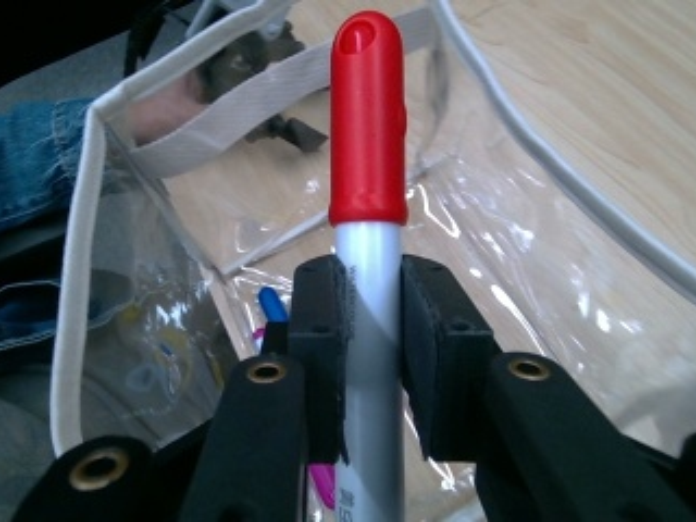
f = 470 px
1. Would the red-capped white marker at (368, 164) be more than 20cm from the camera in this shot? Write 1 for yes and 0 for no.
0
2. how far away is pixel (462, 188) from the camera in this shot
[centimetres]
Approximately 39.8cm
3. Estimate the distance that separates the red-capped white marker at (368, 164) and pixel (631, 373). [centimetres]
Approximately 29.7cm
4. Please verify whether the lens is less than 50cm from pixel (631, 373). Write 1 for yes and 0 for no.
1
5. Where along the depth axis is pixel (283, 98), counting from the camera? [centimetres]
Approximately 27.5cm
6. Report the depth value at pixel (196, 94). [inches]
Approximately 15.0in
